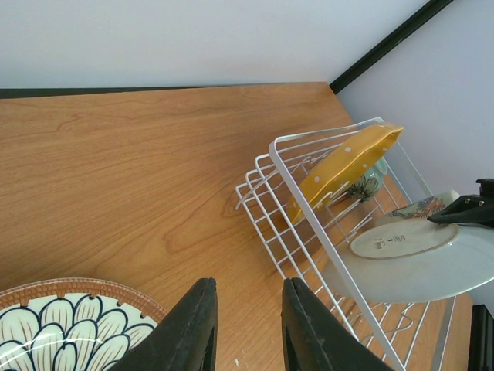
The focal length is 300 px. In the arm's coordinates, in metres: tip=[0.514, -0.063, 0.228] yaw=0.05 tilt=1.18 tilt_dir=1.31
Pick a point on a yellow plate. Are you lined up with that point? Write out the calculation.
Yellow plate: pixel (359, 152)
Going straight down, the gripper lands at: (89, 361)
Offset right in the picture ~ 0.185 m
Offset up in the picture ~ 0.198 m
Picture right, in the arm's axes = (cos(yaw), sin(yaw)) = (cos(0.05), sin(0.05)) = (0.999, 0.050)
Picture up, in the arm's axes = (-sin(yaw), cos(yaw)) = (-0.050, 0.999)
Move = offset right * picture right + offset up * picture up = 0.185 * (0.999, 0.050) + 0.198 * (-0.050, 0.999) = (0.175, 0.207) m
Target = tip + move = (0.514, -0.063) + (0.175, 0.207) = (0.689, 0.144) m
Length of the move = sqrt(0.175**2 + 0.207**2) = 0.271 m
Lined up (within 0.02 m)? 0.271 >= 0.02, so no
